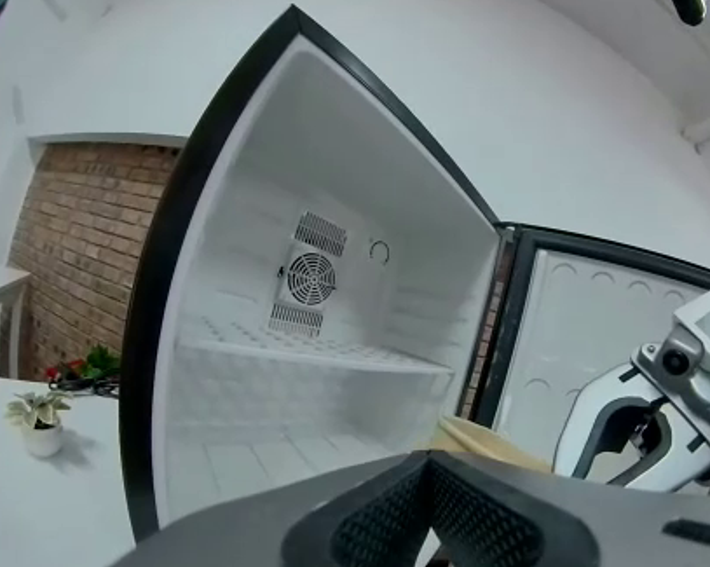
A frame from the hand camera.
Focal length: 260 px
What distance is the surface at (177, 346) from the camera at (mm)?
161
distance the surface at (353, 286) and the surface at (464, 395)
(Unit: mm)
269
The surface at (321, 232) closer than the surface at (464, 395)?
No
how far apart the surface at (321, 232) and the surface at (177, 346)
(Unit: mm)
311
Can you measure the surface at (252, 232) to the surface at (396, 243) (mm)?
275
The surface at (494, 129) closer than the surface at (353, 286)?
No
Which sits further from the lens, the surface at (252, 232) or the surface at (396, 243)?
surface at (396, 243)
